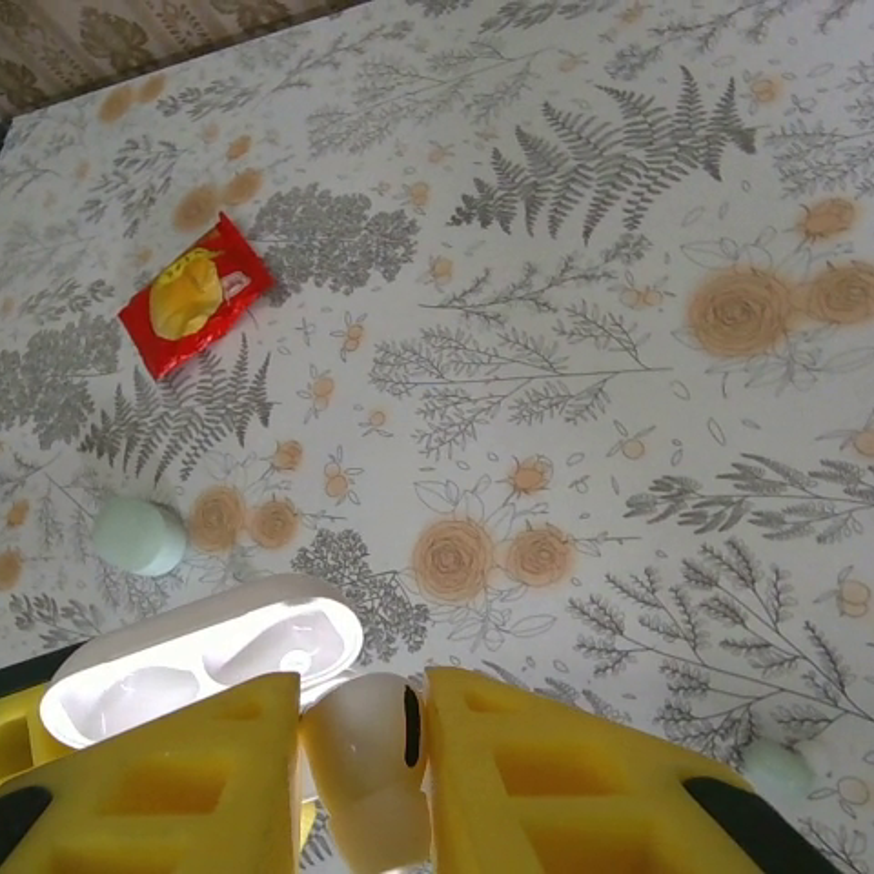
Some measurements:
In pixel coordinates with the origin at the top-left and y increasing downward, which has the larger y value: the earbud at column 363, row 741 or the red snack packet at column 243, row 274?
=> the earbud
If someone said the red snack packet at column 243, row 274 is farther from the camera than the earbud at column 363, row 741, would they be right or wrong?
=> right
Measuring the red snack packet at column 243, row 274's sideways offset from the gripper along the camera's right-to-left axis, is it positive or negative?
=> positive
